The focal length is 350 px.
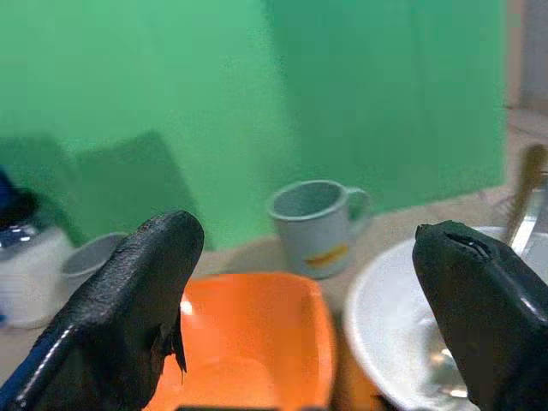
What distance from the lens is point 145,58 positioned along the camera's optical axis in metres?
0.38

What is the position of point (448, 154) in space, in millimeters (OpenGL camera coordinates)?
(206, 63, -421)

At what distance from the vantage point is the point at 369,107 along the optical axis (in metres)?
0.40

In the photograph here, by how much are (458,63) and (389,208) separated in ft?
0.60

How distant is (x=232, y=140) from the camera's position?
42.4 centimetres

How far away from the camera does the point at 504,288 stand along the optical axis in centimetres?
6.5

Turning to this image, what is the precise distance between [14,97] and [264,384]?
42.7cm

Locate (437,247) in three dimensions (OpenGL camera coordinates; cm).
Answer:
(4.0, -1.0, -8.8)

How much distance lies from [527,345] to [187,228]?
7.5cm

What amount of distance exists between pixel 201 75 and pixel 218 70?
20 millimetres

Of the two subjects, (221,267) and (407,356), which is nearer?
(407,356)

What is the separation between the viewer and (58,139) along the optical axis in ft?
1.43

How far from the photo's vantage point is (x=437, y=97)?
1.278 ft

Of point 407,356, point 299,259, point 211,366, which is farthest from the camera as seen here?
point 299,259

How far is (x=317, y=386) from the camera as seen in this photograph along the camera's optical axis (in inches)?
7.82

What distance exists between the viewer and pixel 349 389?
245mm

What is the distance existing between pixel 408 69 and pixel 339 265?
223 millimetres

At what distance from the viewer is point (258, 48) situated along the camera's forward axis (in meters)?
0.37

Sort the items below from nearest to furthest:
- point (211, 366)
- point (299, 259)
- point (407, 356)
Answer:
point (407, 356) < point (211, 366) < point (299, 259)

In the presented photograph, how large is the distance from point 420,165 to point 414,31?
15.2 centimetres

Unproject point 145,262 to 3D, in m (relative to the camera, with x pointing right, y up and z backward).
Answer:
(-0.026, -0.011, -0.069)

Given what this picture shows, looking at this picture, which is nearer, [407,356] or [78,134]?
[407,356]

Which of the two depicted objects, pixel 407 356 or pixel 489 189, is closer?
pixel 407 356
